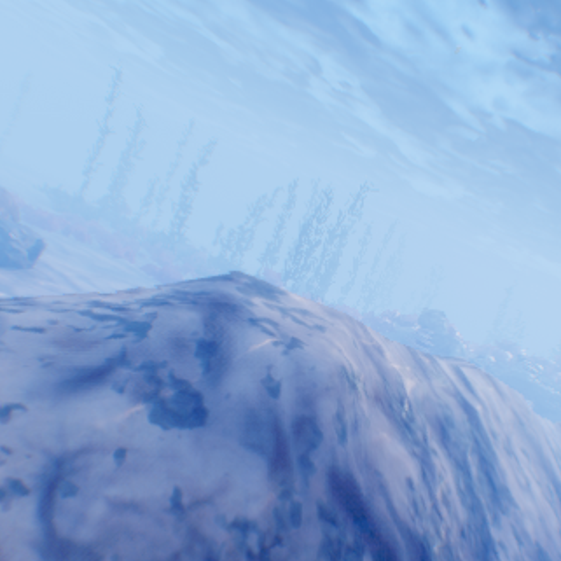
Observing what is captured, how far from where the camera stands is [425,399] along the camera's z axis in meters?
6.30

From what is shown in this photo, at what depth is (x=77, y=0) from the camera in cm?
4306

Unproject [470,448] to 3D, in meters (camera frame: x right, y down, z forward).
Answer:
(2.38, 2.10, 6.52)

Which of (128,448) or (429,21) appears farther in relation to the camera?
(429,21)

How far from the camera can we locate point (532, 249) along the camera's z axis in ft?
170

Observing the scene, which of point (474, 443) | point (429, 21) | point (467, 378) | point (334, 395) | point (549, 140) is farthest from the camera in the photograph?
point (549, 140)

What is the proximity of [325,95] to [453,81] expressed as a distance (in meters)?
12.7

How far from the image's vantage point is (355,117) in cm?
3692

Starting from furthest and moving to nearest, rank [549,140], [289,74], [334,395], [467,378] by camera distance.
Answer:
[289,74] > [549,140] > [467,378] > [334,395]

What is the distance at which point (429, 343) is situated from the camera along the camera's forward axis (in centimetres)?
2360

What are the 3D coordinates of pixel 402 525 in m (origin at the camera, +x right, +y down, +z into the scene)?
(1.10, 2.19, 4.68)

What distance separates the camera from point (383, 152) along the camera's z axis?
4269cm

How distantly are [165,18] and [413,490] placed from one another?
3655 centimetres

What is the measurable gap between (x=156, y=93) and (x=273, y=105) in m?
28.8

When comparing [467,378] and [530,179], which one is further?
[530,179]

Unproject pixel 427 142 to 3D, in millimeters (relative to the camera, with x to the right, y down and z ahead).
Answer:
(9174, -8292, 34228)

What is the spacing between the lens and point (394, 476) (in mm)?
4879

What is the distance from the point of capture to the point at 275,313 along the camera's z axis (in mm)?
5417

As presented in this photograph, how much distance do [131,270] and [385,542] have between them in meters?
21.6

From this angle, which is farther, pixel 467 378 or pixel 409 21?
pixel 409 21

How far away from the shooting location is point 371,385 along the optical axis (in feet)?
17.6

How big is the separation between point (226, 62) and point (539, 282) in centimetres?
5353

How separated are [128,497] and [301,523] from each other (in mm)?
1232
